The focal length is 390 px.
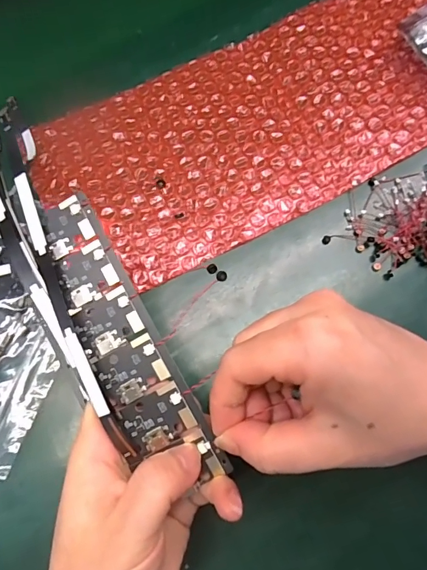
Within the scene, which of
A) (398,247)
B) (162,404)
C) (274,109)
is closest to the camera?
(162,404)

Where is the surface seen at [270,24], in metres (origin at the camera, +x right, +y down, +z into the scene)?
(0.042, -0.193, 0.290)

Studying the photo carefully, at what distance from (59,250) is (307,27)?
0.248 meters

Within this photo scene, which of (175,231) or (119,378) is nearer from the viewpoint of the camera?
(119,378)

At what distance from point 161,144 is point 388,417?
21.7 centimetres

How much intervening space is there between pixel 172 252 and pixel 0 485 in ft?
0.522

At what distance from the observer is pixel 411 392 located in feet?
0.403

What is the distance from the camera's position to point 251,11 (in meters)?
0.298

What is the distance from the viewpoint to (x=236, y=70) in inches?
11.06

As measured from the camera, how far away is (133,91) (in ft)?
0.915

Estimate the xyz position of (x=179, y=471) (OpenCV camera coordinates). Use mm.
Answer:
(-12, 69, 145)

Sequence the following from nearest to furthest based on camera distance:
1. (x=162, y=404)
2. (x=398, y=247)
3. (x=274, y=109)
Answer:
(x=162, y=404) < (x=398, y=247) < (x=274, y=109)

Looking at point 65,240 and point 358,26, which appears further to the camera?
point 358,26

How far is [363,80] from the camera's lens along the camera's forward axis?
0.272 metres

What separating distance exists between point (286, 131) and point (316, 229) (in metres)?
0.072

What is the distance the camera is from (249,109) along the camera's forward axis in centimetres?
27.0

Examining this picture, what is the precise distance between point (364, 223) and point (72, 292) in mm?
181

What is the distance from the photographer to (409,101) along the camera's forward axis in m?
0.267

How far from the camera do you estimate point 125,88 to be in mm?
281

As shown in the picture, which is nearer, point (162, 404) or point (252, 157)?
point (162, 404)

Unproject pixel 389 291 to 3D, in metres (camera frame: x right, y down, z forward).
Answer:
(0.108, 0.004, 0.240)

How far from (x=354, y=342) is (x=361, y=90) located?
0.217 meters

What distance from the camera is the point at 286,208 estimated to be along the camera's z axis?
0.251 m
